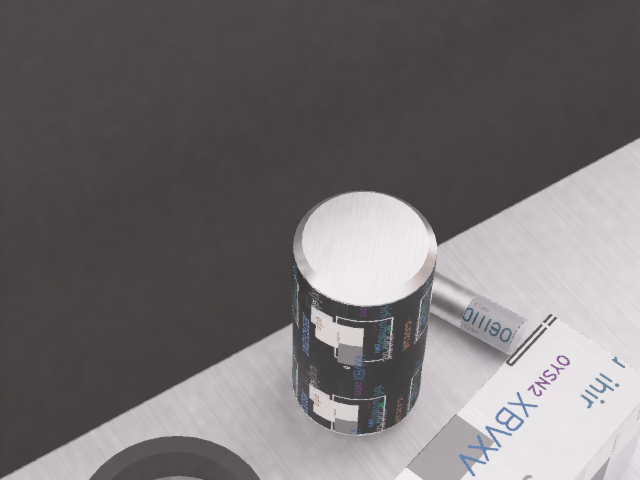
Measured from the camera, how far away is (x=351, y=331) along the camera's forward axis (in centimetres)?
73.0

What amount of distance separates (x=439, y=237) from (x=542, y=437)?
433mm

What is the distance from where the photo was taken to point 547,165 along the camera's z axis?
1.167 m

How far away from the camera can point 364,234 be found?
2.400 feet

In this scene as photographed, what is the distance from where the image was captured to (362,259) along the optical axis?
723 mm

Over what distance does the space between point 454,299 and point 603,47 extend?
33.0cm

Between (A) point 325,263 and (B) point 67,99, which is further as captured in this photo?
(B) point 67,99

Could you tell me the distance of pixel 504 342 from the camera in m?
0.826

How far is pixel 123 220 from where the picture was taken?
0.917m

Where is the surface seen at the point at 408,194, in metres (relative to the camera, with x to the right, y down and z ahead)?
(0.060, -0.031, 1.081)

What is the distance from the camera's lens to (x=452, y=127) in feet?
3.457

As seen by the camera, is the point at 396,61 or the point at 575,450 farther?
the point at 396,61

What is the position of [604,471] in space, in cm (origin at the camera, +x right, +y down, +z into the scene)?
(13.5, 11.0, 75.9)

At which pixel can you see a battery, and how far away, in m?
(476, 314), 0.831 m

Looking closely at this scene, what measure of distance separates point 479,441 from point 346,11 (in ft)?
0.945

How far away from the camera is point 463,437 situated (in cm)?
72.5

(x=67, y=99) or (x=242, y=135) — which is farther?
(x=242, y=135)

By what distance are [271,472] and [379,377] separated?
0.079 m
